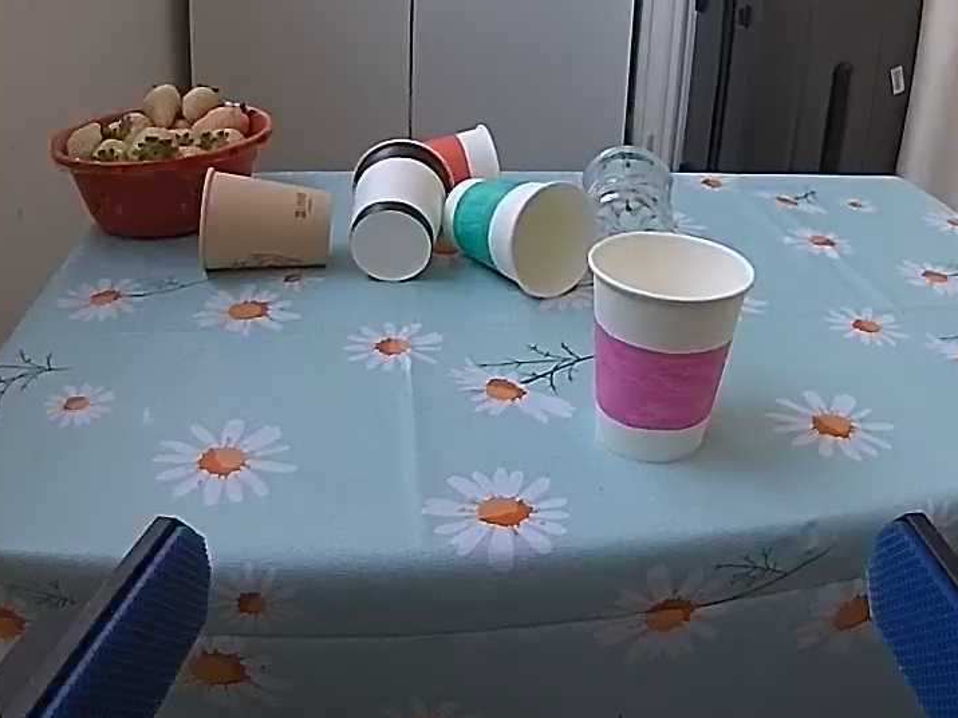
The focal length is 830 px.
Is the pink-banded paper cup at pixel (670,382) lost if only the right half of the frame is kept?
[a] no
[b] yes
a

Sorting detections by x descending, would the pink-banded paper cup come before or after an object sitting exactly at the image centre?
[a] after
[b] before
b

